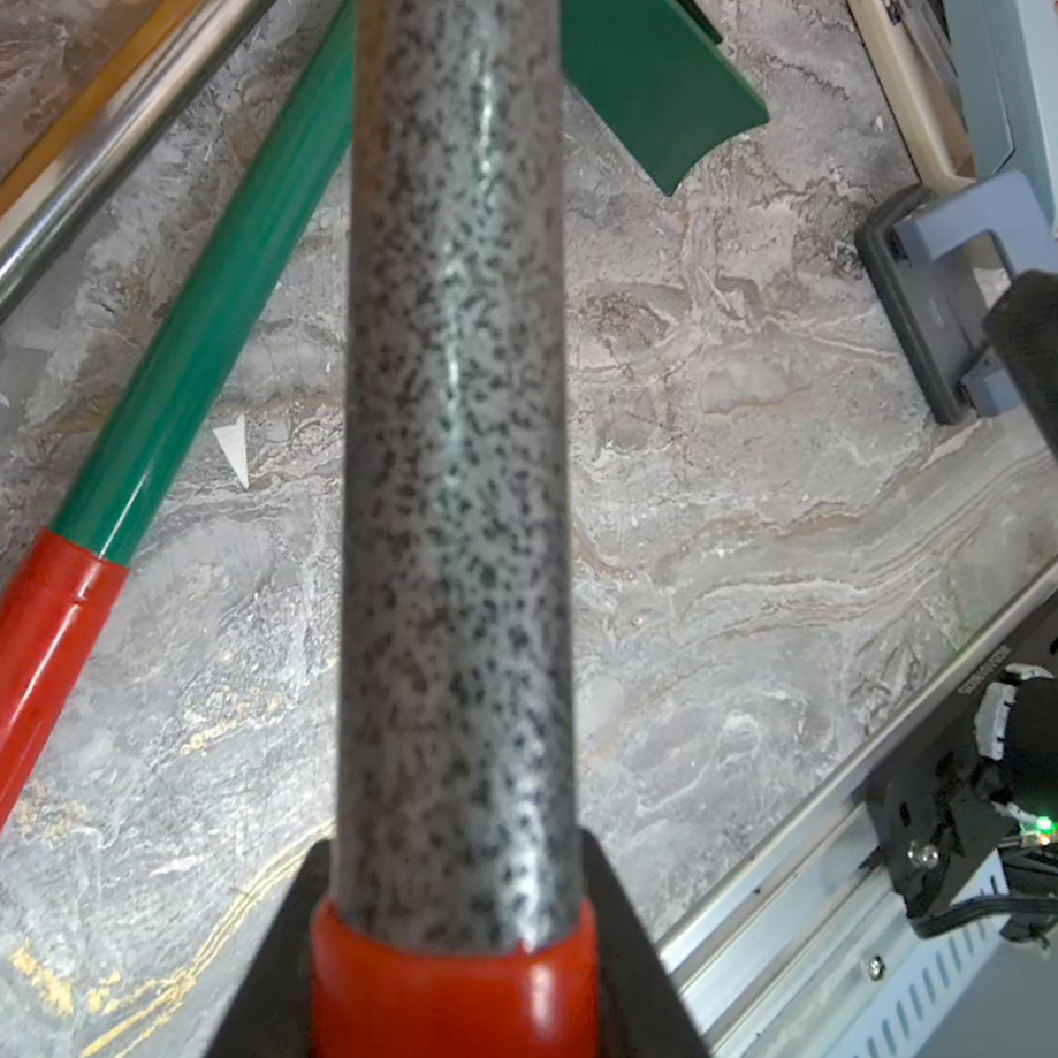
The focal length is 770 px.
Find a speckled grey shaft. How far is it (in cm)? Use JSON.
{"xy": [459, 781], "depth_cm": 5.5}
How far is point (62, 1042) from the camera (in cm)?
20.2
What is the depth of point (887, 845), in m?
0.344
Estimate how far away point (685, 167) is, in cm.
28.1
